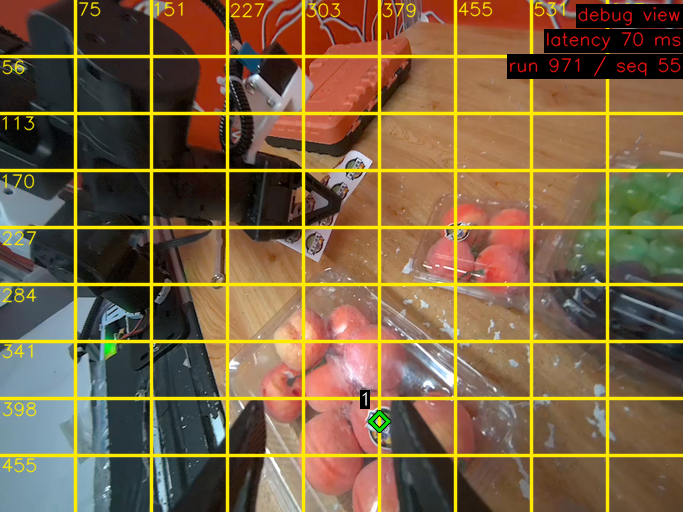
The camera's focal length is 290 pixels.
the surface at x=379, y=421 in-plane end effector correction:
Right 2.9 centimetres, down 7.8 centimetres.
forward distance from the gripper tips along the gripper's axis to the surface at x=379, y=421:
5.1 centimetres.
